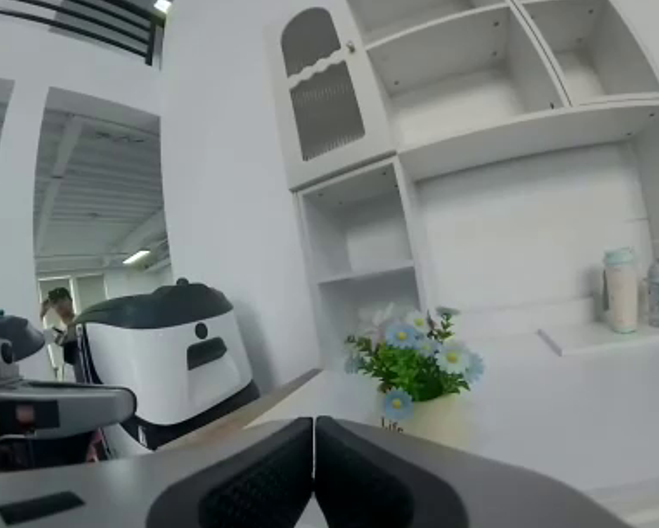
Prompt: whats closer to the camera the point at (289, 210) or the point at (322, 329)
Response: point at (322, 329)

Prompt: Find out if the point at (523, 435) is farther than 0.43m from the camera
(yes/no)
Response: no

Prompt: How far back from the lens is the point at (390, 210)? (in m) Just the number.
Response: 0.833

Prompt: In this photo, does the point at (170, 354) lie less than 0.4m from the point the shot was taken from? (yes/no)
Response: no

Prompt: From this vantage point, how far off is the point at (353, 87)? (in m) Just the number.
Response: 0.612

